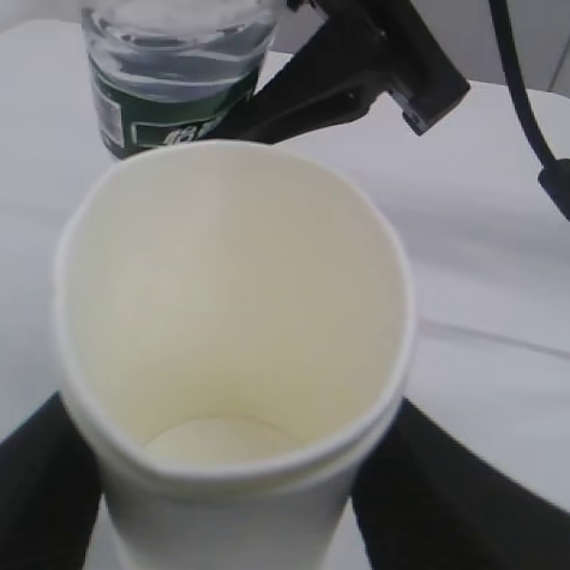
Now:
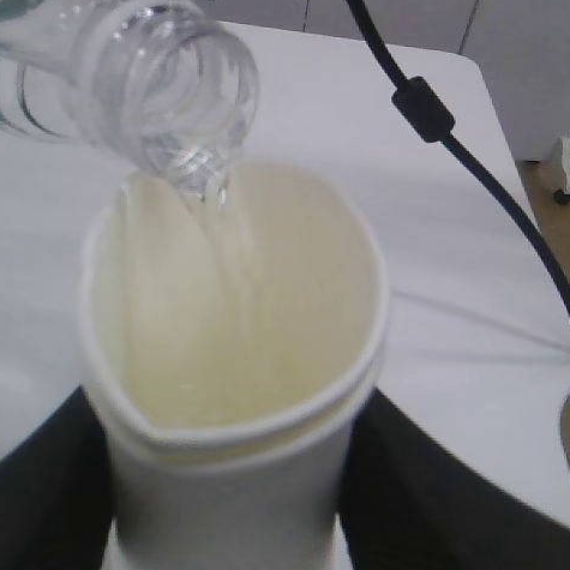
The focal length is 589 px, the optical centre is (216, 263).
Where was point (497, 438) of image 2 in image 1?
out of view
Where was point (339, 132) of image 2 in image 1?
[438, 169]
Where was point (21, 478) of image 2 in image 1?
on the gripper
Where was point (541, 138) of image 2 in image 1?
out of view
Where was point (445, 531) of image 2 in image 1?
on the gripper
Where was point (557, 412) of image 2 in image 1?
out of view
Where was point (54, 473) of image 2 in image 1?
on the gripper
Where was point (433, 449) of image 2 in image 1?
on the gripper
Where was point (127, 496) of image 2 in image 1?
on the gripper
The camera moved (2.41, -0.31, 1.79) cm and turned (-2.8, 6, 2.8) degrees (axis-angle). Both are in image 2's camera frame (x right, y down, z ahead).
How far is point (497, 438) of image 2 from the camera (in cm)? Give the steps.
In image 1: out of view, so can't triangulate
Depth by eye ≈ 23.2 cm
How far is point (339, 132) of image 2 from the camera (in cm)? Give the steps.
In image 1: (438, 169)
Lens distortion: small
Corrected for the turn = (438, 169) rotated by (2.8, -6, -2.8) degrees = (366, 134)
Disparity in x = 366 − 339 = 27 px
Pixels from centre = 366 − 216 = 150 px
Depth = (focal length × move right − pixels from centre × move ahead) ÷ disparity = (589 × 2.41 − 150 × 1.79) ÷ 27 = (1419.49 − 268.5) ÷ 27 = 1150.99 ÷ 27 = 42.6 cm
